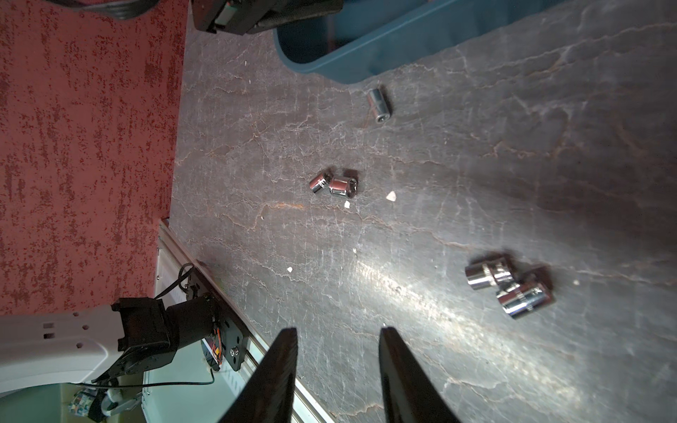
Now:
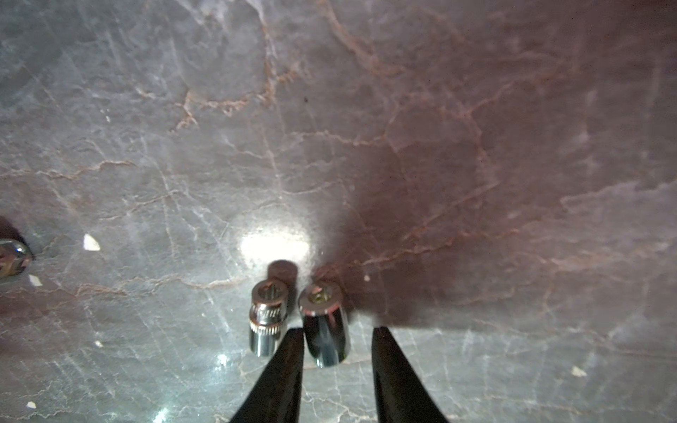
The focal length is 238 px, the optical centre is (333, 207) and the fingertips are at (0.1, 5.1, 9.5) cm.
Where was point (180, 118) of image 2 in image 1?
[487, 152]
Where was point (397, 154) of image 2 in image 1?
[641, 209]
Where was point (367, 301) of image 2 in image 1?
[568, 299]
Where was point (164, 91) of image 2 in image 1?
[486, 138]
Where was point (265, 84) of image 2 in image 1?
[554, 148]
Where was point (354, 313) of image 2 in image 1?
[553, 303]
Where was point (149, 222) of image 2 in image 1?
[434, 196]
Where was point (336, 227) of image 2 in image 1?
[565, 239]
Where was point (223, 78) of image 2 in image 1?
[527, 140]
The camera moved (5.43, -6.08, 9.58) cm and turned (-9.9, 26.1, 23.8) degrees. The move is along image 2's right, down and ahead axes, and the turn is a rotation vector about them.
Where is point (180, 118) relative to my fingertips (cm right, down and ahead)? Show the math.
Match in image 1: (487, 152)
Lens distortion: small
Corrected for the turn = (487, 152) rotated by (9.9, -26.1, -23.8) degrees = (330, 85)
Shift in x = 330 − 180 = 150 px
Pixels from centre = 330 − 333 = -3 px
Depth = (focal length × move right − pixels from centre × move ahead) ÷ shift = (238 × 5.43 − (-3) × 9.58) ÷ 150 = (1292.34 − (-28.74)) ÷ 150 = 1321.08 ÷ 150 = 8.8 cm
Right of the camera ≈ -5.7 cm
Down from the camera ≈ -3.1 cm
From the fingertips = (right, down, depth) − fingertips = (-5.7, -3.1, 8.8) − (0.1, 5.1, 9.5) = (-5.8, -8.2, -0.7) cm
Between the fingers? no
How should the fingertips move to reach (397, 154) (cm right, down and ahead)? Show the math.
Match in image 1: (641, 209)
Lens distortion: small
Corrected for the turn = (641, 209) rotated by (9.9, -26.1, -23.8) degrees = (435, 102)
Shift in y = 102 − 154 = -52 px
Pixels from centre = 102 − 207 = -105 px
Depth = (focal length × move down − pixels from centre × move ahead) ÷ shift = (238 × (-6.08) − (-105) × 9.58) ÷ (-52) = (-1447.04 − (-1005.9)) ÷ (-52) = -441.14 ÷ (-52) = 8.5 cm
Right of the camera = (x − centre x) × depth ÷ focal length = (397 − 333) × 8.5 ÷ 238 = 2.3 cm
Down from the camera = (y − centre y) × depth ÷ focal length = (154 − 207) × 8.5 ÷ 238 = -1.9 cm
From the fingertips = (right, down, depth) − fingertips = (2.3, -1.9, 8.5) − (0.1, 5.1, 9.5) = (2.2, -7.0, -1.0) cm
Between the fingers? no
